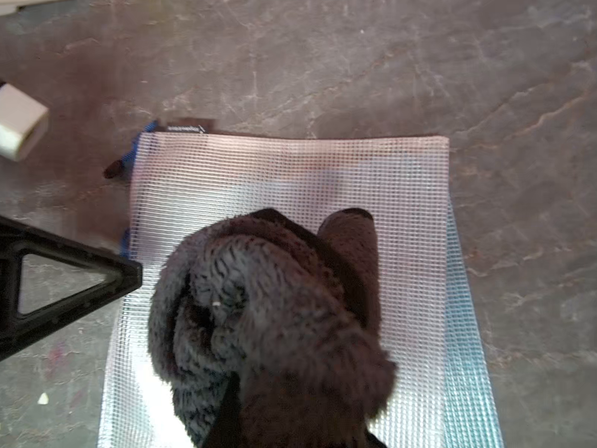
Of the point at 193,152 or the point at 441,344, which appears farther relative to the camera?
the point at 193,152

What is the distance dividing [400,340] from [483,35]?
8.92 inches

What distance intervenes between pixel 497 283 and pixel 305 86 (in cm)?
19.9

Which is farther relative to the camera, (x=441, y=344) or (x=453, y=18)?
(x=453, y=18)

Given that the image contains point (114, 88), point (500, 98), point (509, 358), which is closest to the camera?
point (509, 358)

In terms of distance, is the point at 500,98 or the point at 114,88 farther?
the point at 114,88

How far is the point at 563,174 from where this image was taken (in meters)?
0.192

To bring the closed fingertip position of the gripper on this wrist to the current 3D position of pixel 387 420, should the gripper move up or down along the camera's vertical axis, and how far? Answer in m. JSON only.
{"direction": "down", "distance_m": 0.074}

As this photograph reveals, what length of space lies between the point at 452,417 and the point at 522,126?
19.7 cm

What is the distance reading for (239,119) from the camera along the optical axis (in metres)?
0.215

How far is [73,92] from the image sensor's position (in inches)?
9.18

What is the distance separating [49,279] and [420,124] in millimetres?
342

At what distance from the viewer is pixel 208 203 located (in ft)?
0.678

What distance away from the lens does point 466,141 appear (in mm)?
199

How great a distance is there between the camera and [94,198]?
0.216 metres

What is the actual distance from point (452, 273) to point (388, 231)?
5.0cm

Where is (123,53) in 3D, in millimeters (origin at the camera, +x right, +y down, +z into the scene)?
(-176, -159, 235)

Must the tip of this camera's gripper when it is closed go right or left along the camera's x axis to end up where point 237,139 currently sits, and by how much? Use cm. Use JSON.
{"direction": "left", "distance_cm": 4.6}

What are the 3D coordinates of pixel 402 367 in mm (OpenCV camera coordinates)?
(71, 92, 182)

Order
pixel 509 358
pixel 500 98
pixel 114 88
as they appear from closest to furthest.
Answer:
1. pixel 509 358
2. pixel 500 98
3. pixel 114 88

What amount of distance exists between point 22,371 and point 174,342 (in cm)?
24.7

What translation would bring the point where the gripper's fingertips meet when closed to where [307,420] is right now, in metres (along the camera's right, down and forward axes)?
(0.010, -0.011, -0.041)

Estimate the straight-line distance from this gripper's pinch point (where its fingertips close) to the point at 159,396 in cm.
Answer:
15.6

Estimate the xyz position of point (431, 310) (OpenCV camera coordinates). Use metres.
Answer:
(0.091, 0.056, 0.185)

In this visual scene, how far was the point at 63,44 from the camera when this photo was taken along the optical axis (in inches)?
9.52

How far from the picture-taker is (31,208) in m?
0.220

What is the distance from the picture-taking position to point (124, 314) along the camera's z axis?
0.199 m
